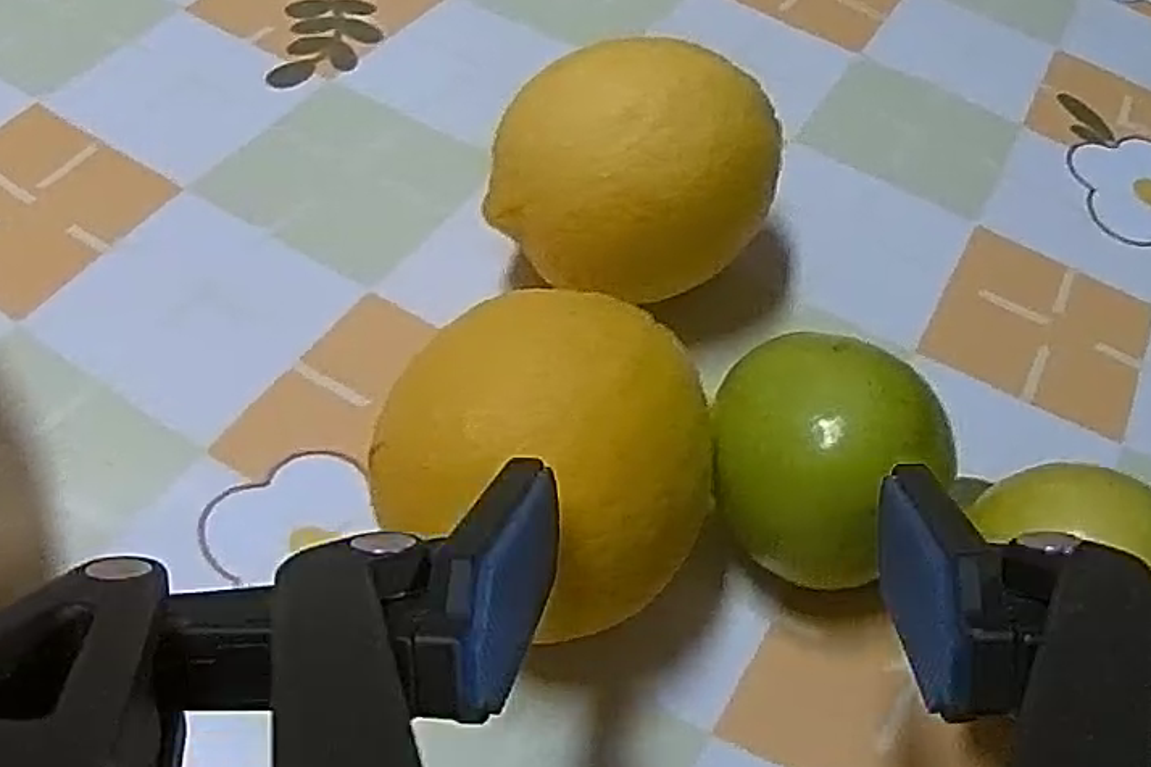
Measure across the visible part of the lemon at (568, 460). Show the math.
Actual span ≈ 5.5 cm
Opposite edges: (420, 350), (689, 550)
Span in pixels = √((689 − 420)² + (550 − 350)²) = 335 px
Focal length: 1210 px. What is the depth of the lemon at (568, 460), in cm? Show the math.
Distance from the camera = focal length × actual span / span in pixels = 1210 × 5.5 / 335 = 19.9 cm
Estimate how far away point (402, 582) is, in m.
0.108
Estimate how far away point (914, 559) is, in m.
0.128
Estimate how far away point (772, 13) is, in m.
0.380
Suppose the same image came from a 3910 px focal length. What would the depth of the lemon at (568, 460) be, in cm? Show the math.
Distance from the camera = focal length × actual span / span in pixels = 3910 × 5.5 / 335 = 64.2 cm
